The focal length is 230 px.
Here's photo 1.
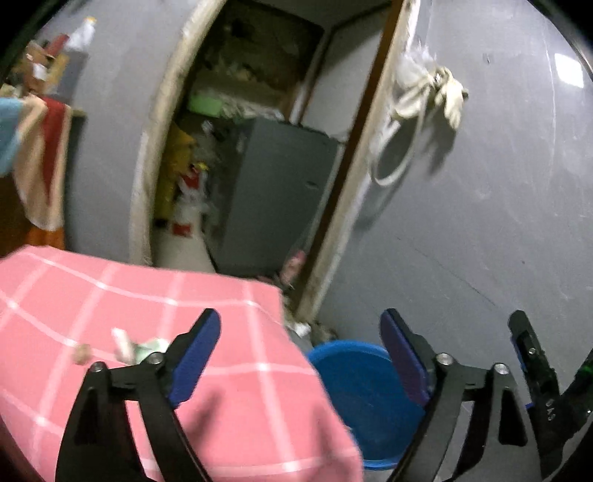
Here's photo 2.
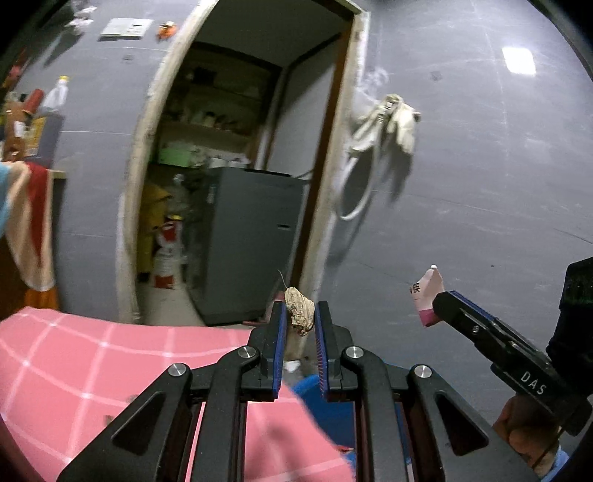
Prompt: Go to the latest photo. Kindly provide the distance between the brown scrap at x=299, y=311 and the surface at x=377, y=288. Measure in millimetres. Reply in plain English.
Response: approx 757 millimetres

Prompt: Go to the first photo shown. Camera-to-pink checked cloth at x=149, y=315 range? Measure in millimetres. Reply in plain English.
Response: Its depth is about 221 millimetres.

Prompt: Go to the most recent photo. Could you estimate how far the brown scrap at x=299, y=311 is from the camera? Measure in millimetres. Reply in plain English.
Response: Roughly 117 millimetres from the viewpoint.

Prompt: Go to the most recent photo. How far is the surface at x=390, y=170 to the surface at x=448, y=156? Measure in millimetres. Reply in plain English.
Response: Roughly 247 millimetres in a straight line.

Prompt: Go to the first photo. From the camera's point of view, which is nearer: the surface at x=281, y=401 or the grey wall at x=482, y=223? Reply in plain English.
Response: Should be the surface at x=281, y=401.

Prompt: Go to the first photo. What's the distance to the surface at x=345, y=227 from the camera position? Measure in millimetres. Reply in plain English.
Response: The surface at x=345, y=227 sits about 875 millimetres away.

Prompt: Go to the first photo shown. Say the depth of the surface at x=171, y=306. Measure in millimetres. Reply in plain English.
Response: Maybe 252 millimetres.

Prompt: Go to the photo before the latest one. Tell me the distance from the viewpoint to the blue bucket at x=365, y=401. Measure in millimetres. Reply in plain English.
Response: I'd say 423 millimetres.

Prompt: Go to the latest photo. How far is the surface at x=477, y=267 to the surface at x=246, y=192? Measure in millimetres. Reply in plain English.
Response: roughly 1000 millimetres

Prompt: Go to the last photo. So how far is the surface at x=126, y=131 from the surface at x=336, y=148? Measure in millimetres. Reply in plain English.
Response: Best guess: 762 millimetres.

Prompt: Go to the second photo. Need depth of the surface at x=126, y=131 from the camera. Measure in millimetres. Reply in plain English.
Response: About 432 millimetres.

